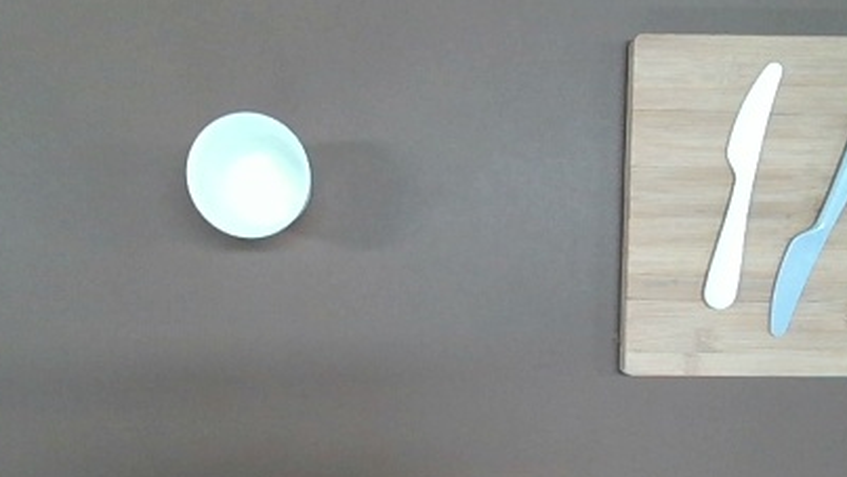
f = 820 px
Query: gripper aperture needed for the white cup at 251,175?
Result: 7.8 cm
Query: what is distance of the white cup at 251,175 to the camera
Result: About 56.9 cm from the camera.
